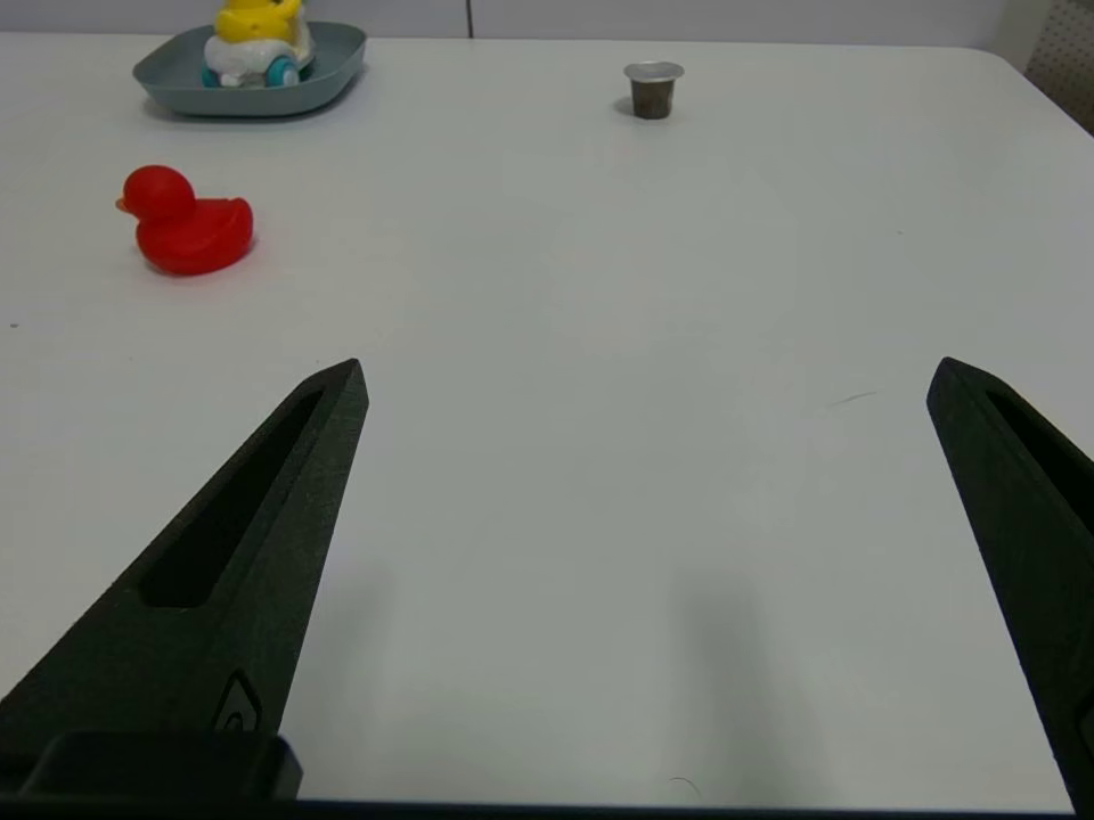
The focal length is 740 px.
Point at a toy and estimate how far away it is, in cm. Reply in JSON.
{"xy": [193, 235], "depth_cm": 32.3}
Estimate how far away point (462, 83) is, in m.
0.503
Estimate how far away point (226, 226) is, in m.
0.329
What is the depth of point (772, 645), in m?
0.199
